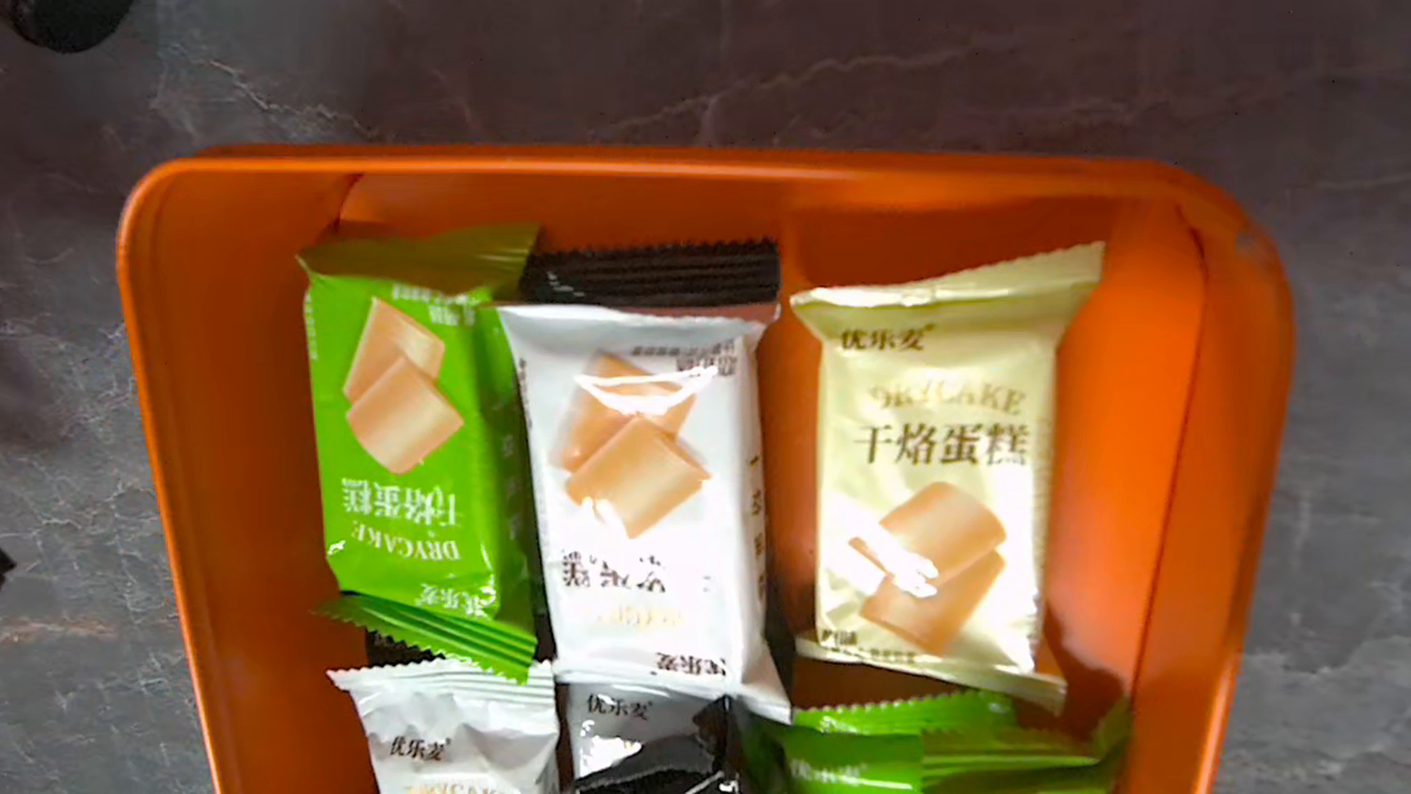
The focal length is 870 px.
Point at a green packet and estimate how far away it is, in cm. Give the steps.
Position in the image: (407, 339)
Opposite edges: (416, 647), (418, 240)
Span in pixels = √((418 − 416)² + (647 − 240)²) = 407 px
Physical span ≈ 8.2 cm
Depth = focal length × physical span / span in pixels = 870 × 8.2 / 407 = 17.5 cm
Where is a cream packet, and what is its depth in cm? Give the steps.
Position in the image: (941, 354)
Opposite edges: (913, 670), (947, 275)
Span in pixels = √((947 − 913)² + (670 − 275)²) = 396 px
Physical span ≈ 7.2 cm
Depth = focal length × physical span / span in pixels = 870 × 7.2 / 396 = 15.8 cm
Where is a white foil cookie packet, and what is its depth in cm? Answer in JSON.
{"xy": [459, 727], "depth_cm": 20.2}
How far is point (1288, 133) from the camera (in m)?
0.147
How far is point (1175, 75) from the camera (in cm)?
15.0
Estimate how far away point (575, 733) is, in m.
0.199
